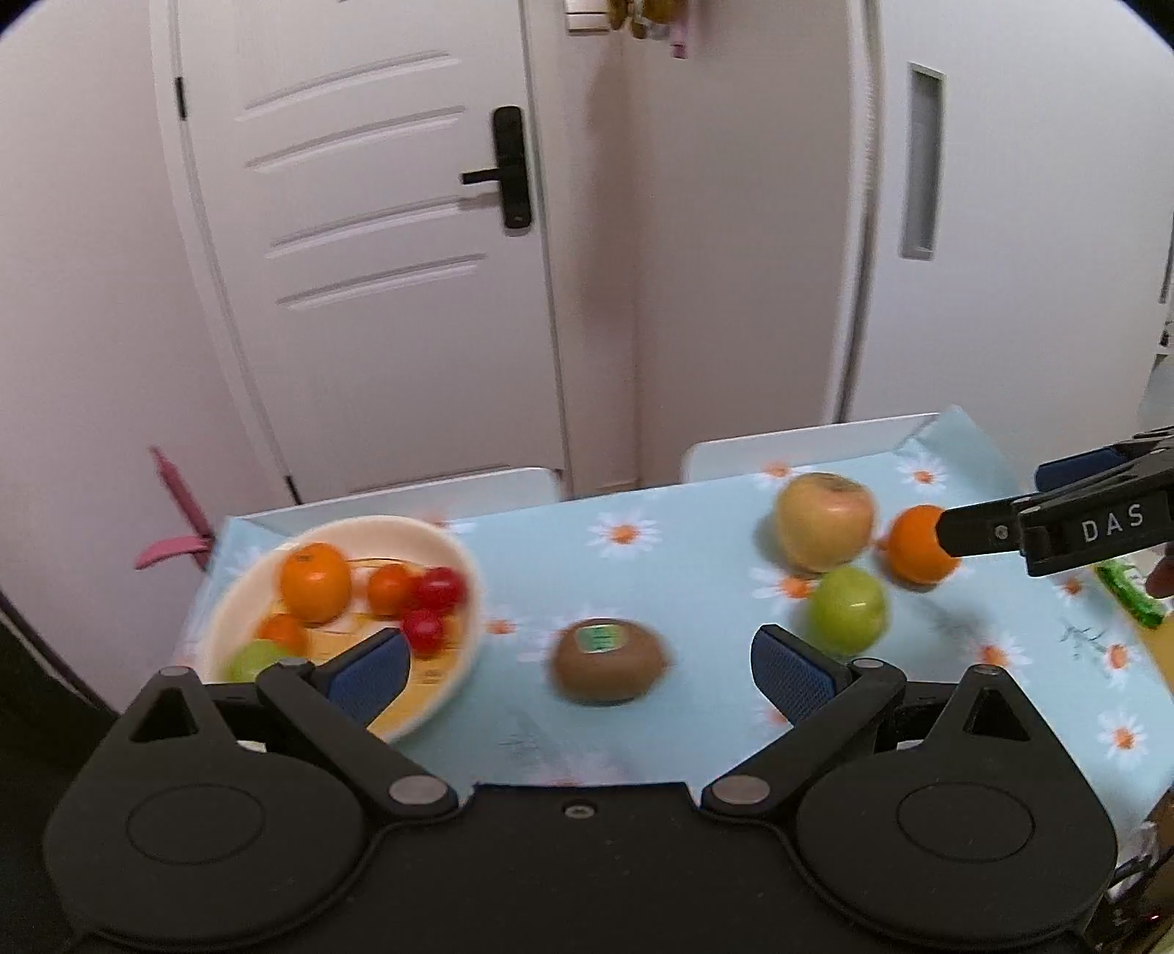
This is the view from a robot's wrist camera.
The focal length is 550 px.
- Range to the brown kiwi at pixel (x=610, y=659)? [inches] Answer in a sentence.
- The brown kiwi at pixel (x=610, y=659) has a depth from the camera of 11.0 in.
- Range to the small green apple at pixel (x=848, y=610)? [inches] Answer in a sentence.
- The small green apple at pixel (x=848, y=610) has a depth from the camera of 11.0 in.
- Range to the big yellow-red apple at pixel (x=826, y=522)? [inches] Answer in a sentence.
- The big yellow-red apple at pixel (x=826, y=522) has a depth from the camera of 12.7 in.
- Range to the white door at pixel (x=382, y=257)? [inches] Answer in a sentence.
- The white door at pixel (x=382, y=257) has a depth from the camera of 41.4 in.
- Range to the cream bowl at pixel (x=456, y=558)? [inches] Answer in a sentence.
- The cream bowl at pixel (x=456, y=558) has a depth from the camera of 13.9 in.
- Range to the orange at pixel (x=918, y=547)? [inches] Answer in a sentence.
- The orange at pixel (x=918, y=547) has a depth from the camera of 12.6 in.
